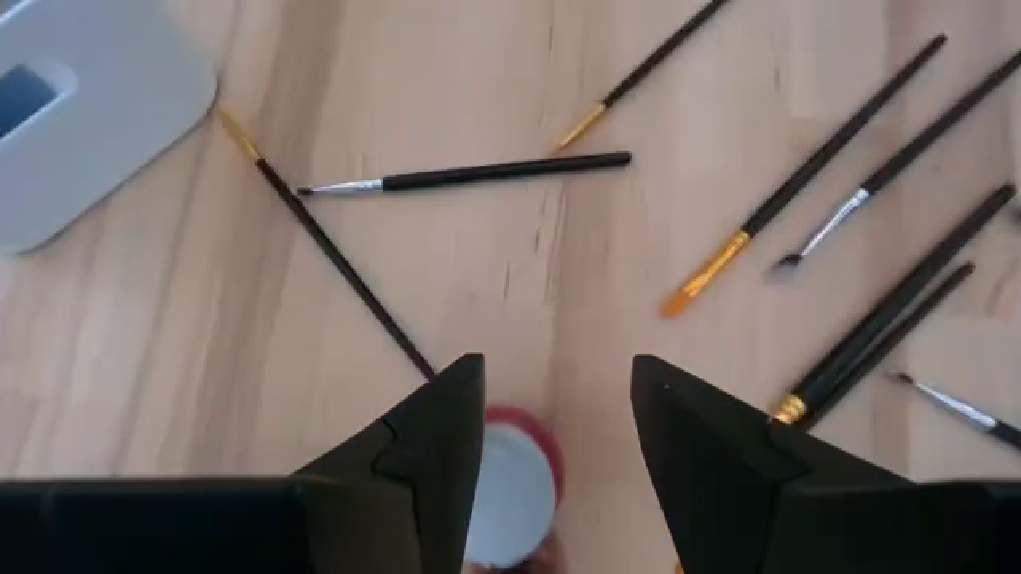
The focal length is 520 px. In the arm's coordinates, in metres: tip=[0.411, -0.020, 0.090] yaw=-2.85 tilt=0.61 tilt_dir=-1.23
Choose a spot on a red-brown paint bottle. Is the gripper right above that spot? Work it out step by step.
Red-brown paint bottle: at (509, 490)
Going straight down, the gripper lands at: (550, 404)
Offset right in the picture ~ -0.012 m
Offset up in the picture ~ -0.023 m
Picture right, in the arm's axes = (cos(yaw), sin(yaw)) = (cos(-2.85), sin(-2.85)) = (-0.958, -0.287)
Picture up, in the arm's axes = (-sin(yaw), cos(yaw)) = (0.287, -0.958)
Move = offset right * picture right + offset up * picture up = -0.012 * (-0.958, -0.287) + (-0.023) * (0.287, -0.958) = (0.005, 0.025) m
New position = tip + move = (0.411, -0.020) + (0.005, 0.025) = (0.416, 0.005) m
Distance to move = sqrt(0.005**2 + 0.025**2) = 0.025 m
Lined up (within 0.02 m)? 0.025 >= 0.02, so no
